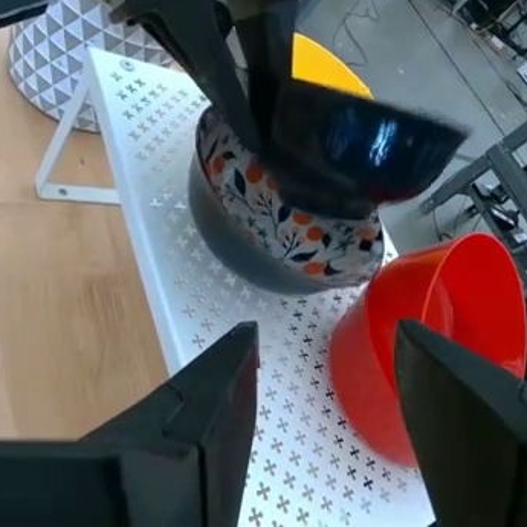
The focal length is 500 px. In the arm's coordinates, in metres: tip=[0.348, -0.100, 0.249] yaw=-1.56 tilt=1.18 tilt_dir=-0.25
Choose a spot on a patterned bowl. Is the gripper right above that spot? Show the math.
Patterned bowl: at (281, 229)
Going straight down, the gripper lands: below the image
Offset right in the image ≈ 0.022 m
Offset up in the image ≈ 0.091 m
Image right, in the arm's axes = (cos(yaw), sin(yaw)) = (cos(-1.56), sin(-1.56)) = (0.011, -1.000)
Image up, in the arm's axes = (-sin(yaw), cos(yaw)) = (1.000, 0.011)
Move = offset right · image right + offset up · image up = 0.022 · (0.011, -1.000) + 0.091 · (1.000, 0.011) = (0.091, -0.021) m
New position = tip + move = (0.348, -0.100) + (0.091, -0.021) = (0.439, -0.121) m
Distance to move = √(0.091² + (-0.021)²) = 0.093 m
Lined up (within 0.02 m)? 0.093 ≥ 0.02, so no
